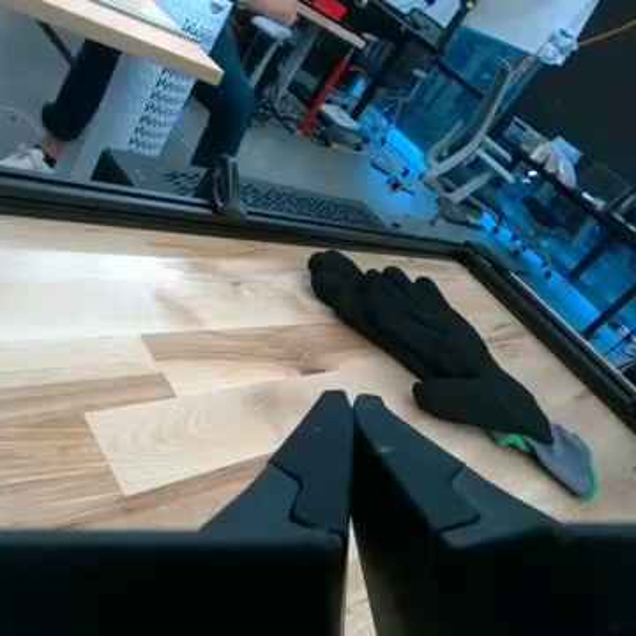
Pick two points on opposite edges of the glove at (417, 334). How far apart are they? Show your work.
True size ≈ 20.0 cm
Edges: (345, 257), (509, 432)
Size in the image = √((509 - 345)² + (432 - 257)²) = 240 px
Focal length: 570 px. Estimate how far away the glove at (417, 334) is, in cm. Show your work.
Distance from the camera = focal length · true size / size in the image = 570 · 20.0 / 240 = 47.5 cm
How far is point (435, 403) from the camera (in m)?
0.417
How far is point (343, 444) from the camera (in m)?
0.080
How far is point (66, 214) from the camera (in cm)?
34.7
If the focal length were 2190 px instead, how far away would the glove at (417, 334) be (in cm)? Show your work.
Distance from the camera = focal length · true size / size in the image = 2190 · 20.0 / 240 = 182.5 cm
